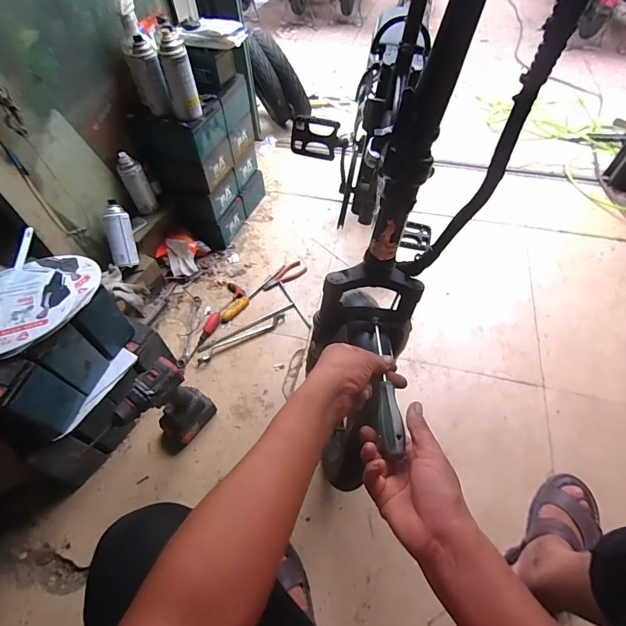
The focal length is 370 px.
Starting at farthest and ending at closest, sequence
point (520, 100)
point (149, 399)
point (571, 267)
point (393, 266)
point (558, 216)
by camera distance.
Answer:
1. point (558, 216)
2. point (571, 267)
3. point (149, 399)
4. point (393, 266)
5. point (520, 100)

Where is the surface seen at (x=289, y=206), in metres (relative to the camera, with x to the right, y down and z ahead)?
(-0.084, -0.377, 1.315)

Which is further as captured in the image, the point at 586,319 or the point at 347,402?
the point at 586,319

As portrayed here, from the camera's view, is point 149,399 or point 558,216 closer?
point 149,399

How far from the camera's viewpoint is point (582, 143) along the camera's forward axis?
158.0 centimetres

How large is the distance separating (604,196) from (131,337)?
1.562 meters

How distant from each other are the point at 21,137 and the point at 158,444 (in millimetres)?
683

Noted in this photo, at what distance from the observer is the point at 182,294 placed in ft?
3.587

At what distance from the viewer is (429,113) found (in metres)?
0.409

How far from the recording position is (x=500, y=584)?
30.8 centimetres

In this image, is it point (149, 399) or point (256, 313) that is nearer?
point (149, 399)

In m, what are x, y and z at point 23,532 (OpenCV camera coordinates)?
(-0.584, 0.444, 0.750)

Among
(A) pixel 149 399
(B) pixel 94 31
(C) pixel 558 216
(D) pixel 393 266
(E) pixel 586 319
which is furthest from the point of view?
(C) pixel 558 216

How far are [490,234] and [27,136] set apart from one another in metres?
1.239

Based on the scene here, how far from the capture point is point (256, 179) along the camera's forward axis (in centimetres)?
128.7

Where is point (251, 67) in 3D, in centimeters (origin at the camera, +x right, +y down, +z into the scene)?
(-23.5, -93.3, 141.3)

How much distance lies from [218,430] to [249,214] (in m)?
0.750

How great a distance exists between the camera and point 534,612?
299 mm

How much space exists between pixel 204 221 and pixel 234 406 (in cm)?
60.7

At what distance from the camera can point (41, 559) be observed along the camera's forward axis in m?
0.722

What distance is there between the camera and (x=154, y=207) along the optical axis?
3.447 feet

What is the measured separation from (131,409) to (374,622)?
0.578m

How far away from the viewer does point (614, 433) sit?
838 mm
